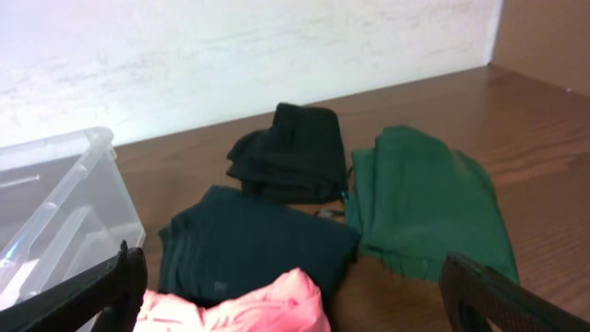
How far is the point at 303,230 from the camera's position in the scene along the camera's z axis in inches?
11.28

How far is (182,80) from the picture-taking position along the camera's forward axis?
1.868 ft

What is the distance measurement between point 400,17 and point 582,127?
345 mm

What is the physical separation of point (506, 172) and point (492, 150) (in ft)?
0.164

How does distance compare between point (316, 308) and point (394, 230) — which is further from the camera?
point (394, 230)

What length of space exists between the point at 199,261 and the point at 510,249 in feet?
0.900

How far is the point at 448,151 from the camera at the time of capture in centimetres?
29.8

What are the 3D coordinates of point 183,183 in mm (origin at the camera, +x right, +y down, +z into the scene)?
(-164, 28, 451)

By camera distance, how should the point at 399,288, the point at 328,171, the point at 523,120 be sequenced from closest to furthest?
the point at 399,288 < the point at 328,171 < the point at 523,120

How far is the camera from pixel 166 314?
0.233 metres

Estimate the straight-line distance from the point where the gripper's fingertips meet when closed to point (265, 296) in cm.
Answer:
13.8

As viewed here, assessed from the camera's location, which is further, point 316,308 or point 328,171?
point 328,171

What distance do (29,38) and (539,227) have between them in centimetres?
75.9

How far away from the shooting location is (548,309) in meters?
0.060

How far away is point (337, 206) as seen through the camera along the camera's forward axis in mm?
352

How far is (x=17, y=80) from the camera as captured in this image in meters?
0.523

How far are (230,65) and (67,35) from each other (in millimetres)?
271

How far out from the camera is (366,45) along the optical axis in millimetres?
592

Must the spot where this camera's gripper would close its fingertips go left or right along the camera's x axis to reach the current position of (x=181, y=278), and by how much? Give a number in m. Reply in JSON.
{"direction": "left", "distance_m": 0.106}

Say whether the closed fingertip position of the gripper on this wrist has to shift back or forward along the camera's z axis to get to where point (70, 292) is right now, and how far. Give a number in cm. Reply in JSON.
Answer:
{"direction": "back", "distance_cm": 2.9}

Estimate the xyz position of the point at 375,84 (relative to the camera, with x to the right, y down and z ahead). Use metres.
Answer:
(0.177, -0.171, 0.636)

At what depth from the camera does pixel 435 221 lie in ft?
0.838

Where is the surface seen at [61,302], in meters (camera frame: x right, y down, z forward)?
(-0.049, 0.029, 0.063)

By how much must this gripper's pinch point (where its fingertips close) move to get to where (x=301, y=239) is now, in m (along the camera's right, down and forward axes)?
(0.009, 0.034, 0.183)

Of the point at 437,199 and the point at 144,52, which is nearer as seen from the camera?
the point at 437,199

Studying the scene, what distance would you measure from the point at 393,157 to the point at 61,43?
0.573 metres

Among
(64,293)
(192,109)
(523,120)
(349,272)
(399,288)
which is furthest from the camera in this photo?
(192,109)
